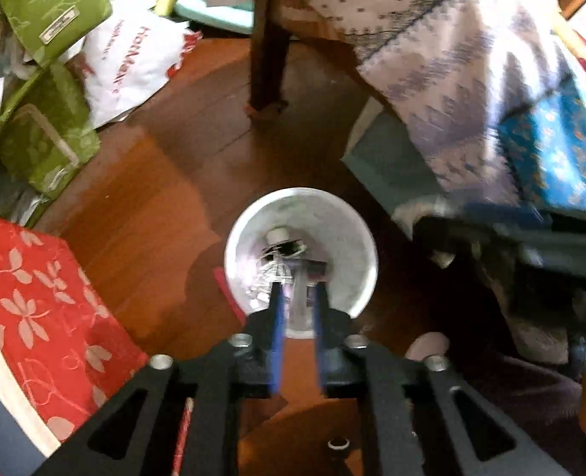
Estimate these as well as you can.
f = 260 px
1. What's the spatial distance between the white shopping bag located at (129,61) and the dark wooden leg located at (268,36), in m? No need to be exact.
Approximately 0.34 metres
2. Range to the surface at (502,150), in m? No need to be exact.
Approximately 0.16 metres
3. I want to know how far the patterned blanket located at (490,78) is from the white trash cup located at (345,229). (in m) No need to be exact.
Approximately 0.26 metres
